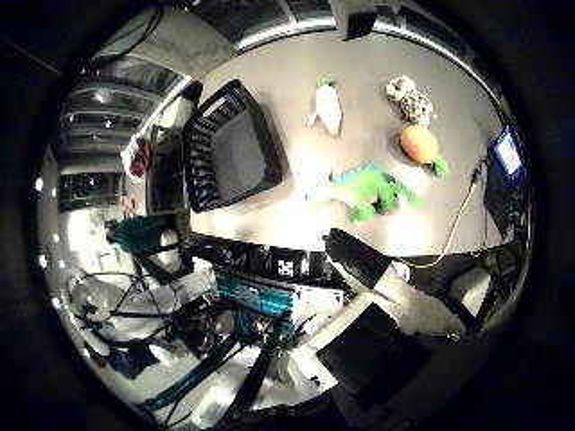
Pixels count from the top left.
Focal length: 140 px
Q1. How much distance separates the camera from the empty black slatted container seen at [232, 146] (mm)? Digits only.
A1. 459

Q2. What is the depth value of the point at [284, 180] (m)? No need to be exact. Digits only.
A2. 0.41

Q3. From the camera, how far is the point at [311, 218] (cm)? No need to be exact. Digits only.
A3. 39

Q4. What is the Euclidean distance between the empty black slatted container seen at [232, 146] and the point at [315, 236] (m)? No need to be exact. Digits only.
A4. 0.43

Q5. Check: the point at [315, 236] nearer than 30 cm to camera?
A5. No.

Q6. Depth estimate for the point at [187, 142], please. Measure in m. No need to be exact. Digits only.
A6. 0.40

